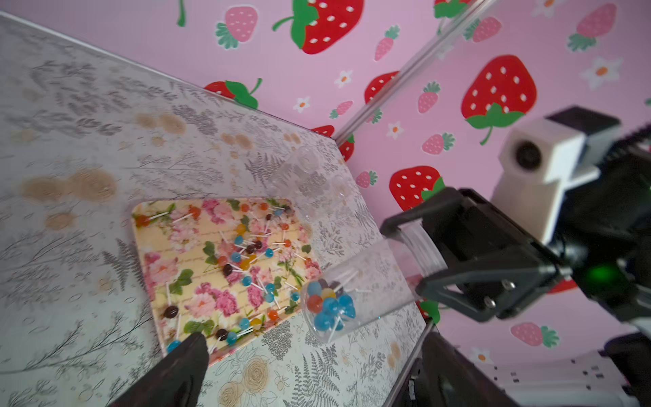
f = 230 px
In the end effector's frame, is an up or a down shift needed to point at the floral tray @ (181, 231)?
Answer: down
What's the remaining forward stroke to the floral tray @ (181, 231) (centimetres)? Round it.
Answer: 22 cm
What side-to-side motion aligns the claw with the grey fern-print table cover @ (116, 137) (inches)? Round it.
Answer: 12 in to the left
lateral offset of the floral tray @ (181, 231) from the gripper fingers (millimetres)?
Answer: 196 mm to the left
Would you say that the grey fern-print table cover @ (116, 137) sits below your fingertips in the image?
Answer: no
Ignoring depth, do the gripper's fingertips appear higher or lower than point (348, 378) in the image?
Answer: higher
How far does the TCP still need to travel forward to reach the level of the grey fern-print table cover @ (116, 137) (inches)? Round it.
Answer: 11 in
